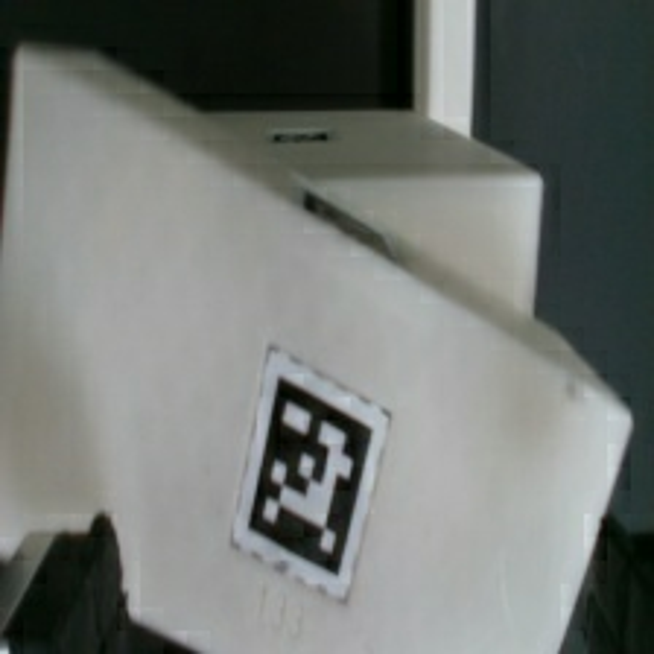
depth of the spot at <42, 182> approximately 8.5 centimetres
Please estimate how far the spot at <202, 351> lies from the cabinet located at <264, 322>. approximately 1.2 centimetres
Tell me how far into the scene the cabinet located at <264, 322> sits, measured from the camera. approximately 9.0 centimetres
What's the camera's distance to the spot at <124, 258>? approximately 8.8 centimetres
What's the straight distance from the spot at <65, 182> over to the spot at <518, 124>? approximately 22.2 centimetres
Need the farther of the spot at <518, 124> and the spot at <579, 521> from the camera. the spot at <518, 124>
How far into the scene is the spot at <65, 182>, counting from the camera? approximately 8.6 centimetres
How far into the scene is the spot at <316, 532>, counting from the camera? approximately 9.5 centimetres
